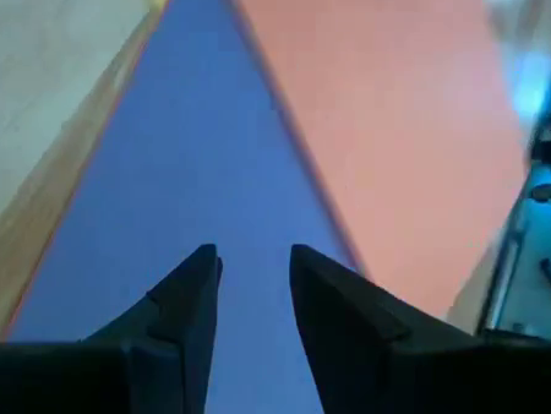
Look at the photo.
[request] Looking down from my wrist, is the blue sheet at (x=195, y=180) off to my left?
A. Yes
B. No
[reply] A.
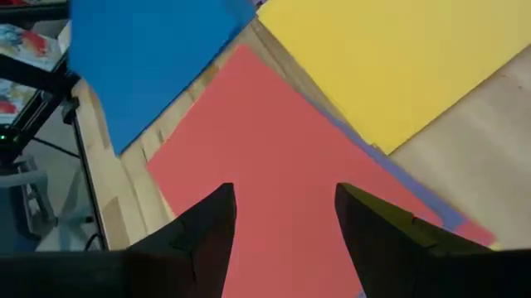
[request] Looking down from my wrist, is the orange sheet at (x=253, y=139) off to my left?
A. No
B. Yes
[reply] B.
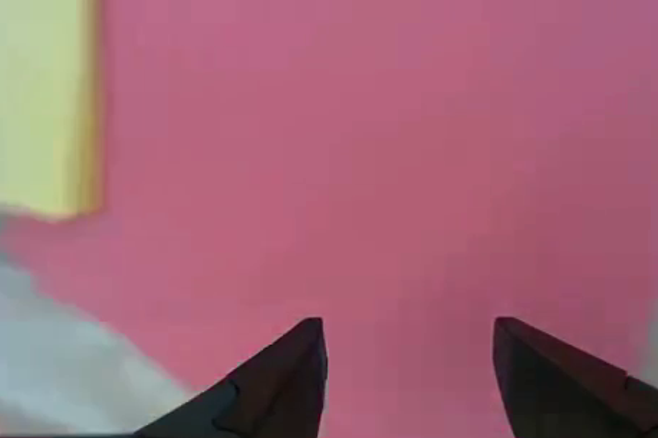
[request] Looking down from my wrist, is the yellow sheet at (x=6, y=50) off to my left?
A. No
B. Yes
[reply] B.
